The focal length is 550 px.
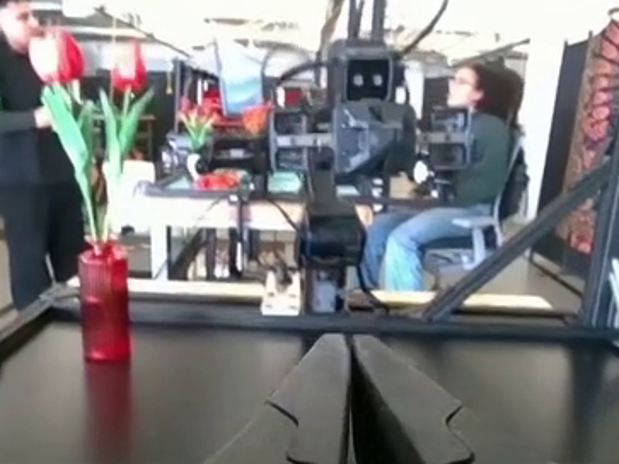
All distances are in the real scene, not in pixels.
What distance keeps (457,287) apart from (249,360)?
0.931 ft

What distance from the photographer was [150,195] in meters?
1.791

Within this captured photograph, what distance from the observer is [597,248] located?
0.703 m

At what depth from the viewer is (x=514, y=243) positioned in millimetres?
697

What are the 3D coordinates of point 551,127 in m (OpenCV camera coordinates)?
(1.676, -0.723, 3.889)

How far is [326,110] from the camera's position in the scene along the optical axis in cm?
51.6

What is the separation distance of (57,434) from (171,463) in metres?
0.110

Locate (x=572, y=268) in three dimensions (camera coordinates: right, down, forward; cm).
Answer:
(176.3, 24.8, 371.3)

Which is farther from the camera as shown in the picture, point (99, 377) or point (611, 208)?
point (611, 208)

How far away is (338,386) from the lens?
0.258ft

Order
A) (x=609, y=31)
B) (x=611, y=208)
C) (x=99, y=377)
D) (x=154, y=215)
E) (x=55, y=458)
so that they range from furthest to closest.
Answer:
1. (x=609, y=31)
2. (x=154, y=215)
3. (x=611, y=208)
4. (x=99, y=377)
5. (x=55, y=458)

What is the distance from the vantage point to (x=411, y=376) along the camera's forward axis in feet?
0.272

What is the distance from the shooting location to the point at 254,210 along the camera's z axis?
5.679 ft

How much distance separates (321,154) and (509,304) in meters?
0.427

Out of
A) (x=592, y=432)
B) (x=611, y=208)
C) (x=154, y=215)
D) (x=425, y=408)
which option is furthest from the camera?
(x=154, y=215)

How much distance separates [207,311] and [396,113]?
37.3 cm

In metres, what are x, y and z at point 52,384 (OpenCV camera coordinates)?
(-0.256, 0.151, 0.534)

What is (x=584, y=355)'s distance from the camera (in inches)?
26.10

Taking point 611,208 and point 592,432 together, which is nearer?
point 592,432

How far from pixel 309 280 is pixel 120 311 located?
0.797 ft

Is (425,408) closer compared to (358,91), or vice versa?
(425,408)

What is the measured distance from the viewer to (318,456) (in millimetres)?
59
